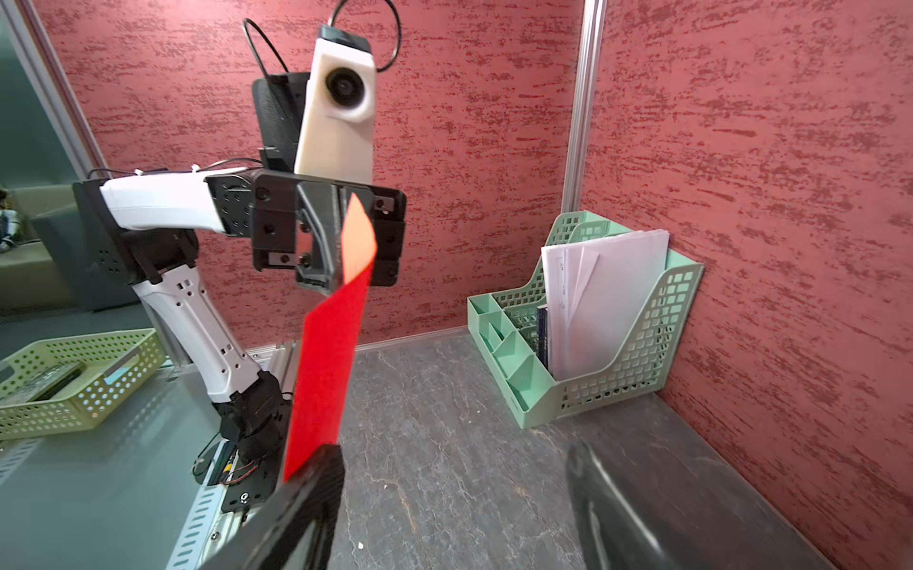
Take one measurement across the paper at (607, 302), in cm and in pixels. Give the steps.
Actual size: about 22.8 cm
Opposite edges: (604, 238), (611, 360)
Size in pixels = sqrt((611 - 604)^2 + (360 - 238)^2) = 122 px
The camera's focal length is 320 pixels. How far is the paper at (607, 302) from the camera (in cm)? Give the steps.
Distance = focal length * actual size / size in pixels = 320 * 22.8 / 122 = 59.8 cm
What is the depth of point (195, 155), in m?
0.646
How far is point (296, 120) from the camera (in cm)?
25.6
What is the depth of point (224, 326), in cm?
49.4
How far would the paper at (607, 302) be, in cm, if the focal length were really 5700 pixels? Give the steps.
Distance = focal length * actual size / size in pixels = 5700 * 22.8 / 122 = 1065.2 cm
